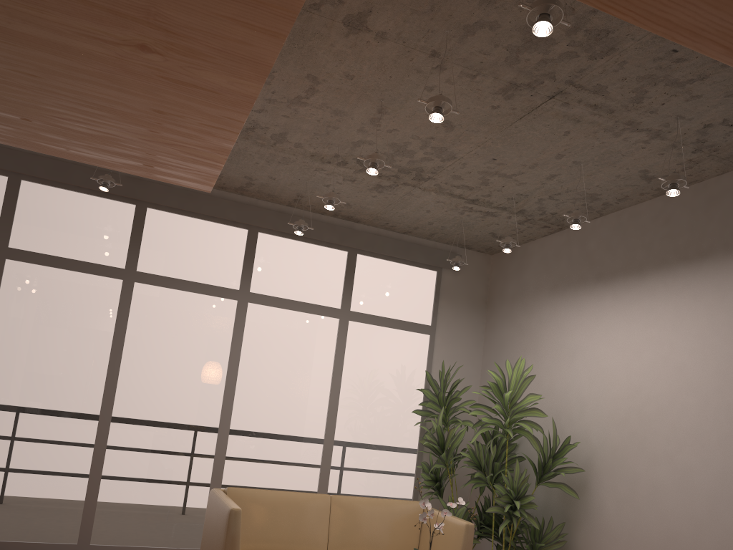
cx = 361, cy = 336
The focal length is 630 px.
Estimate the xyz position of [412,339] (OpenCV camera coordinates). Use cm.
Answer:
(53, 4, 656)

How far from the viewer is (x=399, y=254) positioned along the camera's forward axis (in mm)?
6524

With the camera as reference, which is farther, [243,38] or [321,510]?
[321,510]

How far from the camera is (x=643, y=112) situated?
3684 millimetres

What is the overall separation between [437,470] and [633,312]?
7.26 ft

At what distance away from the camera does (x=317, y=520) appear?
476 cm

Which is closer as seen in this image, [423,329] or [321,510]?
[321,510]

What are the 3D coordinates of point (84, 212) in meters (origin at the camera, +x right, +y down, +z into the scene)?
(-2.41, -1.08, 5.50)

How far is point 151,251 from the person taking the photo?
5.67 m

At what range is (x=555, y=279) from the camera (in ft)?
19.3

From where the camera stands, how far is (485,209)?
220 inches

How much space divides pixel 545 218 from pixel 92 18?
14.3 ft

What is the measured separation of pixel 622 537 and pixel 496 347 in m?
2.44

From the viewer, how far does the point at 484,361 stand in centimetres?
680

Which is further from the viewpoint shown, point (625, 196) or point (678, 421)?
point (625, 196)

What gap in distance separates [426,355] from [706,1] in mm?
4881

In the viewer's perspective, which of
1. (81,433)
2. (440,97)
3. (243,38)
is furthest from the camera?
(81,433)

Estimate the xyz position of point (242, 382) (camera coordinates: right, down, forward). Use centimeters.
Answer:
(-111, 42, 588)

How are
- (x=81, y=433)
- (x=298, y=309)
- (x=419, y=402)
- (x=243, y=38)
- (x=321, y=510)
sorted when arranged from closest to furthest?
(x=243, y=38) < (x=321, y=510) < (x=81, y=433) < (x=298, y=309) < (x=419, y=402)

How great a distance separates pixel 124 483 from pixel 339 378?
2.16m

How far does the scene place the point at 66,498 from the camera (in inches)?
208

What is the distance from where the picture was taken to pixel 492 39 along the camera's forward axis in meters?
3.17

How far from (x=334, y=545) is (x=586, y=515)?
2018 mm
